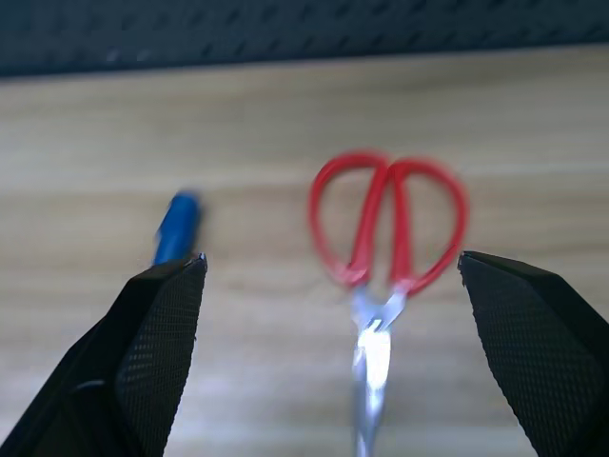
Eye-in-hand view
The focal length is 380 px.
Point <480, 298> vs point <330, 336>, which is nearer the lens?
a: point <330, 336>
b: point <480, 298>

b

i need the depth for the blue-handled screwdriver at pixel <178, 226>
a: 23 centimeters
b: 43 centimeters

a

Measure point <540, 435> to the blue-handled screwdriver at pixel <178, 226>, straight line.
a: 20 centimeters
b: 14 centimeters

a

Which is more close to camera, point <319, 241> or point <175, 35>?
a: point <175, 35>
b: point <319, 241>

b

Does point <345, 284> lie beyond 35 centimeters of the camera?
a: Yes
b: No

b

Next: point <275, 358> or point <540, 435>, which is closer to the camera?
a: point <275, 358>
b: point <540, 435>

b

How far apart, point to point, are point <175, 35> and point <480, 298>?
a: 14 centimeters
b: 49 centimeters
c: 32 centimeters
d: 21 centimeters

c

